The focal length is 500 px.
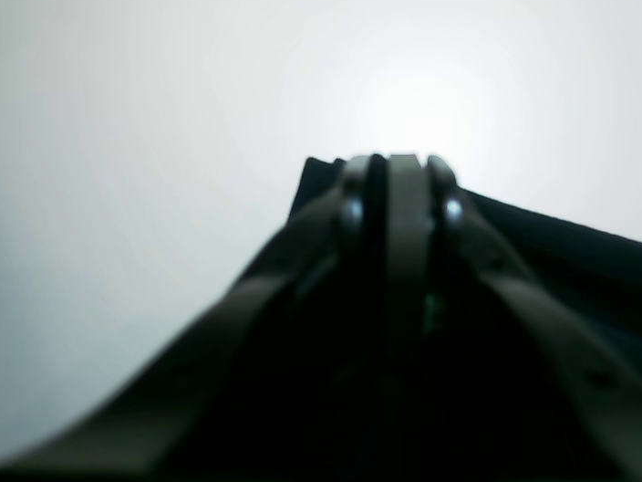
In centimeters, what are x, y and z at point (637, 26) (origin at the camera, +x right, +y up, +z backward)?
(13.7, 9.3, -19.4)

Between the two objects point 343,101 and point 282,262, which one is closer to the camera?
point 282,262

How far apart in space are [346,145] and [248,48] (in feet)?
0.206

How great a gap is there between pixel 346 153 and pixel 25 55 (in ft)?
0.480

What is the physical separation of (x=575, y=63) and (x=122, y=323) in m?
0.204

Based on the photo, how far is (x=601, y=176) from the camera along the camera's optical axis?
17.8cm

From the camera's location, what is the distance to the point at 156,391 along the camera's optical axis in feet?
0.212

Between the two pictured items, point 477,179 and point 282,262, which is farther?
point 477,179

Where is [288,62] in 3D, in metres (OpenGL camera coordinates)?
(-0.013, 0.075, -0.209)

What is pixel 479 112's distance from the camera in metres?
0.192

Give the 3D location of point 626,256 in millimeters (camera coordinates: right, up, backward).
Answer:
(104, -5, -157)

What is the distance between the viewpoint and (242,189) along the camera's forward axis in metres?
0.195

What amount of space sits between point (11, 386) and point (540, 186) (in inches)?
7.91

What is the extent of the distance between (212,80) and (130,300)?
9.3 centimetres

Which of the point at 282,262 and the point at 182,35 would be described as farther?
the point at 182,35

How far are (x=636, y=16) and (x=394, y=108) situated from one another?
117 millimetres

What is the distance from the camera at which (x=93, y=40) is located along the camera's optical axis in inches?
8.79

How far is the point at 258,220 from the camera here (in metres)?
0.191

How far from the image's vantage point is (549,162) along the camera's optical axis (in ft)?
0.599

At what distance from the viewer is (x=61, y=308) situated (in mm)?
191

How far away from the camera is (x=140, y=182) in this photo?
201mm
